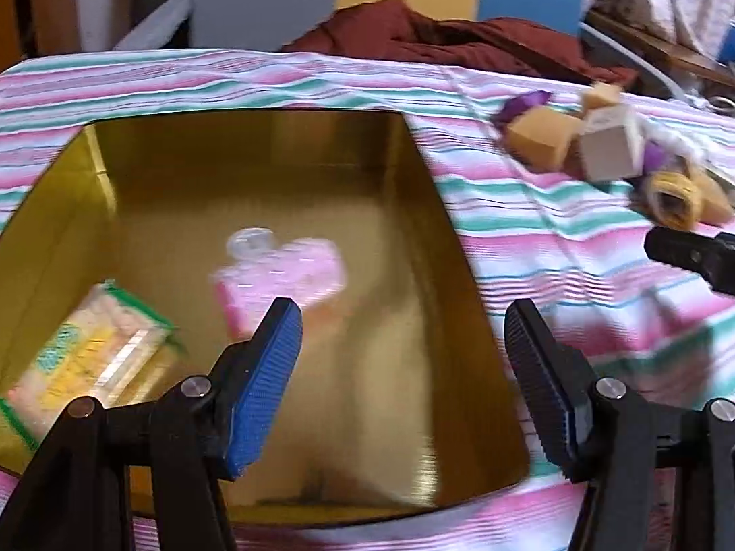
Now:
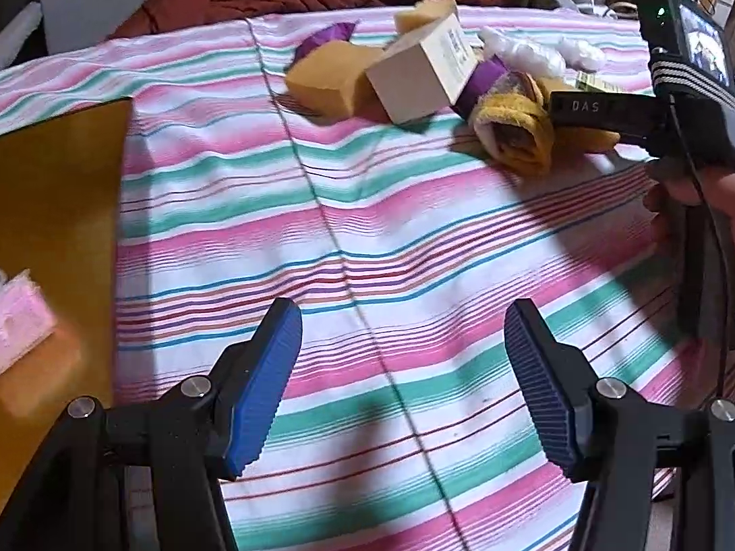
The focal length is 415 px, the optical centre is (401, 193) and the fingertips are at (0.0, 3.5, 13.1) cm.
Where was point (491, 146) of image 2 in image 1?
[658, 210]
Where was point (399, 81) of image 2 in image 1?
[602, 150]
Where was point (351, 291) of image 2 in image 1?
[587, 295]
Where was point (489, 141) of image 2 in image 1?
[657, 206]
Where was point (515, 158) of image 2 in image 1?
[671, 221]
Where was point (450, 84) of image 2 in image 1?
[636, 160]
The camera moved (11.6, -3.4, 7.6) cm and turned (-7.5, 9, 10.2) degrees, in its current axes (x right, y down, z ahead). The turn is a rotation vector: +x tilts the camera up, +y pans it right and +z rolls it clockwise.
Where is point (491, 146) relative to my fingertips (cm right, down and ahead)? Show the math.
Match in image 1: (658, 210)
Lens distortion: too large to triangulate
Estimated depth ≈ 28.6 cm
Right of the camera = (x − centre x) × depth / focal length = (491 − 401) × 28.6 / 415 = 6.2 cm
Down from the camera = (y − centre y) × depth / focal length = (146 − 193) × 28.6 / 415 = -3.2 cm
From the fingertips = (right, down, depth) − fingertips = (6.2, -3.2, 28.6) − (0.0, 3.5, 13.1) = (6.2, -6.7, 15.5) cm
Between the fingers? no
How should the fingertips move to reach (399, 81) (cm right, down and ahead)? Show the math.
Match in image 1: (602, 150)
Lens distortion: too large to triangulate
Estimated depth ≈ 28.7 cm
Right of the camera ≈ -0.2 cm
Down from the camera ≈ -7.9 cm
From the fingertips = (right, down, depth) − fingertips = (-0.2, -7.9, 28.7) − (0.0, 3.5, 13.1) = (-0.2, -11.4, 15.6) cm
Between the fingers? no
